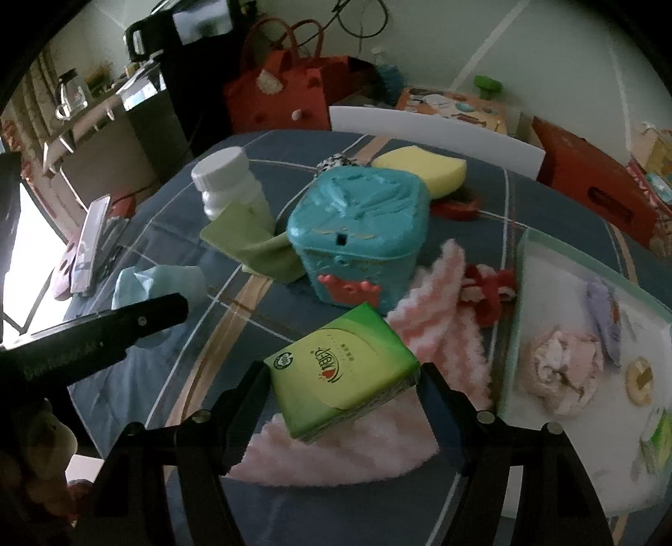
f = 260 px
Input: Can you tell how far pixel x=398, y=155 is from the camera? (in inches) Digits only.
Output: 10.5
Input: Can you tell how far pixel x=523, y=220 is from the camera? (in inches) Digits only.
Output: 9.4
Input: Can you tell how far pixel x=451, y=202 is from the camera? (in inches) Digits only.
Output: 9.5
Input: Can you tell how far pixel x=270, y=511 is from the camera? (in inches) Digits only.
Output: 4.8
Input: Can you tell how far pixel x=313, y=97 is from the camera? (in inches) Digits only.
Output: 15.6
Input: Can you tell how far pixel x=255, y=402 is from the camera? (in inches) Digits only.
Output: 3.7
